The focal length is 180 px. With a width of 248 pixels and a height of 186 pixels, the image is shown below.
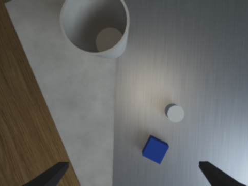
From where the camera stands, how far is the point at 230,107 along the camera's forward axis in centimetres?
31.1

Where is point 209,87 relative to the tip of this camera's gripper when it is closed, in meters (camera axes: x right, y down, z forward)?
(0.148, -0.063, 0.180)

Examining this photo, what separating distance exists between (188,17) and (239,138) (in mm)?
239

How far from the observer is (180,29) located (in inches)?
12.35

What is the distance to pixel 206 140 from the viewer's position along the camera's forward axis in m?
0.318

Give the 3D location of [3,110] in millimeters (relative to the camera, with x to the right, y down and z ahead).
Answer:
(-835, 124, 1322)

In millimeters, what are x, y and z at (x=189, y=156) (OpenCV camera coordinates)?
(121, 118, 322)

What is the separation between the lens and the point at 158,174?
328 mm

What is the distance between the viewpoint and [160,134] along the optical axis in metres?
0.325

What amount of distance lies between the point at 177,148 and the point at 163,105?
3.29 inches

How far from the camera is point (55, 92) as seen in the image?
34.0 cm

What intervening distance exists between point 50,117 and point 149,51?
1.145 metres

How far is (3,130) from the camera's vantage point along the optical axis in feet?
4.356

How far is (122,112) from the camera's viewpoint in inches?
12.98

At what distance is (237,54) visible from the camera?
30.6cm

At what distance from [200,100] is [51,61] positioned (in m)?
0.279

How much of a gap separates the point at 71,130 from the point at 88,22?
0.632 feet

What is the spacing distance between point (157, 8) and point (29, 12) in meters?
0.231

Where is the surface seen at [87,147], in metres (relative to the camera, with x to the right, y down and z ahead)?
(-0.068, 0.101, 0.339)
